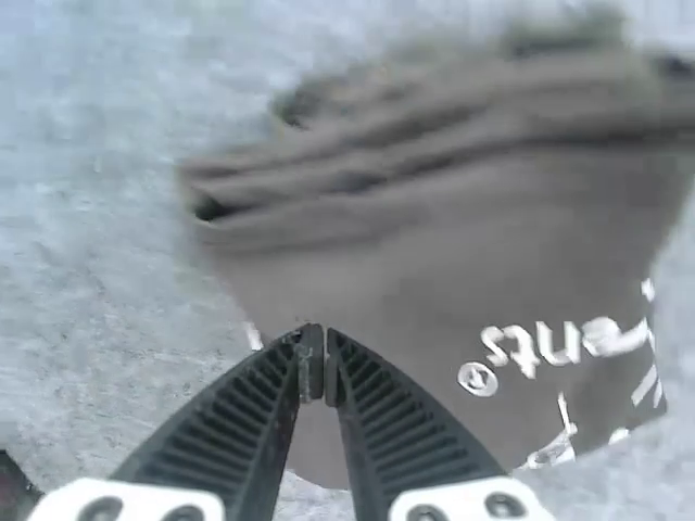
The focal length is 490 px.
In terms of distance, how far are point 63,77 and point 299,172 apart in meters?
0.08

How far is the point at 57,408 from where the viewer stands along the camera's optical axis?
219 millimetres

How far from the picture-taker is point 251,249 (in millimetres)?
178

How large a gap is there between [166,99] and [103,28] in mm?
26

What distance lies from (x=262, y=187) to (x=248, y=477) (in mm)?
108

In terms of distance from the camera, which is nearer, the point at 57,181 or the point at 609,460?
the point at 57,181

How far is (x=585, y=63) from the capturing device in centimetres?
15.0

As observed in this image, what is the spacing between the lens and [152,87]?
0.516ft

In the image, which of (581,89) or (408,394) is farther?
(581,89)

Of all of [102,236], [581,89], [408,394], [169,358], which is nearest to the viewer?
[408,394]

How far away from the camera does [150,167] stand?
0.555 feet

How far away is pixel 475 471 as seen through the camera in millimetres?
84

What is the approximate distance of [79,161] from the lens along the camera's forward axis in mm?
168

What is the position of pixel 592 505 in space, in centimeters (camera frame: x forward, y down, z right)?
(24.3, 12.1, 11.6)

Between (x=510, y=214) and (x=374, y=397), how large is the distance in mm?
86

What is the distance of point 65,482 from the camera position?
0.24m

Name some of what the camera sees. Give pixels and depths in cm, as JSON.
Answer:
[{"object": "dark shirt", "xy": [436, 250], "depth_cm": 16.6}]

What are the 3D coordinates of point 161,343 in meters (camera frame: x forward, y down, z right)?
(0.202, 0.034, -0.081)
